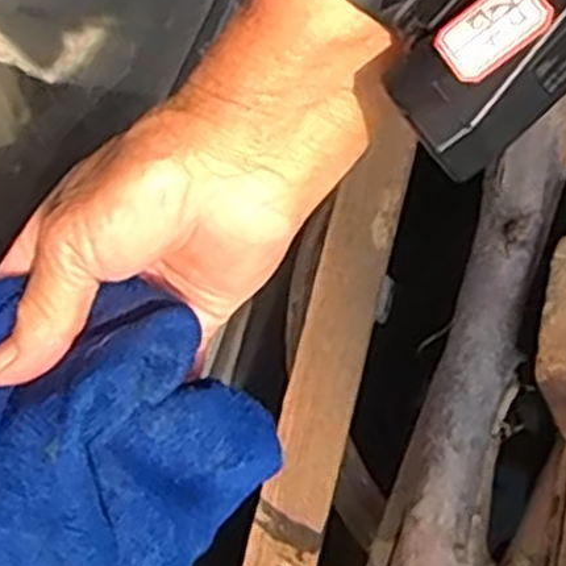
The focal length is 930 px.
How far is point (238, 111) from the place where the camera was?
277 millimetres

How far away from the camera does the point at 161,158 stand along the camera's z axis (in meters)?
0.28

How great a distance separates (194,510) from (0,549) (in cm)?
6.2

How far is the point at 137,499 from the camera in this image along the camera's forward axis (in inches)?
11.72

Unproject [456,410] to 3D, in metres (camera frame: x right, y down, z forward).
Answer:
(0.081, 0.059, 0.436)

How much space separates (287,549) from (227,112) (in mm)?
275

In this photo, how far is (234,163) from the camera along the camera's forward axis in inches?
11.20

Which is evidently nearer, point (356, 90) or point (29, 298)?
point (356, 90)

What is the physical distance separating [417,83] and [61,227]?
124mm

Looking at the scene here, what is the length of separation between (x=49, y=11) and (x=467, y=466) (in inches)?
32.88

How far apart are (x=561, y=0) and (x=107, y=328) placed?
0.17m

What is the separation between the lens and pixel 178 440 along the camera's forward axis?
0.30 metres

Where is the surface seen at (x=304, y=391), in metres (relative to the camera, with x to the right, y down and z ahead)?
(0.012, 0.059, 0.509)

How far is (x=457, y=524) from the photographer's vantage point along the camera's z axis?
0.42 meters

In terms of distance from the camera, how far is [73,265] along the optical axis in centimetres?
29.9

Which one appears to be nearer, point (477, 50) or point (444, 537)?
point (477, 50)

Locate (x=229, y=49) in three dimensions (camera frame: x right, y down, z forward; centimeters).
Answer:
(-1.6, -7.0, 27.5)

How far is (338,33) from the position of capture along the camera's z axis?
0.26 m

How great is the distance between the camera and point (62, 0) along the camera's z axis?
106.5cm

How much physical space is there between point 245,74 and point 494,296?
22.6cm

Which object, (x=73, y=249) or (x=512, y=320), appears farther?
(x=512, y=320)

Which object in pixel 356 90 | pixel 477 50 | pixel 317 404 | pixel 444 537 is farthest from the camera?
pixel 317 404

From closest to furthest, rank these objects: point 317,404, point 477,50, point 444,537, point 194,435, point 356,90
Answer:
1. point 477,50
2. point 356,90
3. point 194,435
4. point 444,537
5. point 317,404
